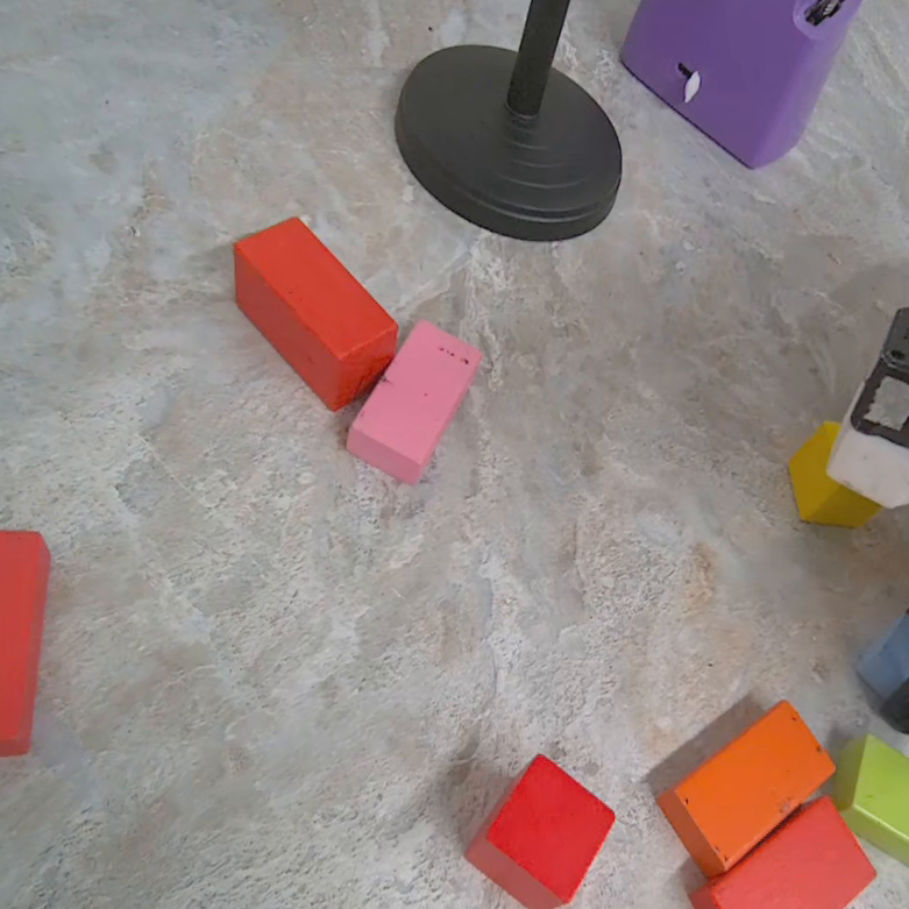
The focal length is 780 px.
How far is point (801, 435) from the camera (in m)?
0.35
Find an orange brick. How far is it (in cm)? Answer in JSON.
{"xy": [299, 293], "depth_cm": 27.3}
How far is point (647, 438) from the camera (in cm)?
32.6
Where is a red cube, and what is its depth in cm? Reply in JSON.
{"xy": [539, 842], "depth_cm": 21.6}
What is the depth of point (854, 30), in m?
0.53
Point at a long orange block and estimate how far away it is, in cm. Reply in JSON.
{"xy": [757, 779], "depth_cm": 25.7}
